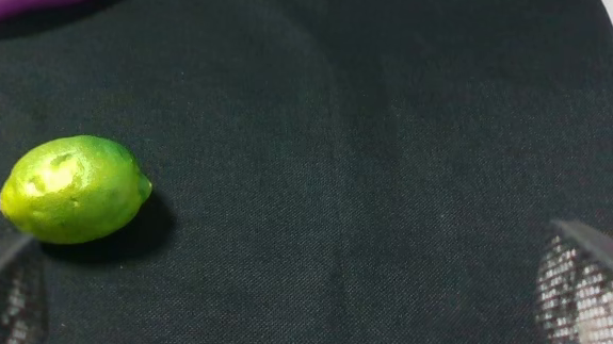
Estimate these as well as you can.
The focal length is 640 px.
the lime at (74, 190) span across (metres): 0.07
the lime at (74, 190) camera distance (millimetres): 334
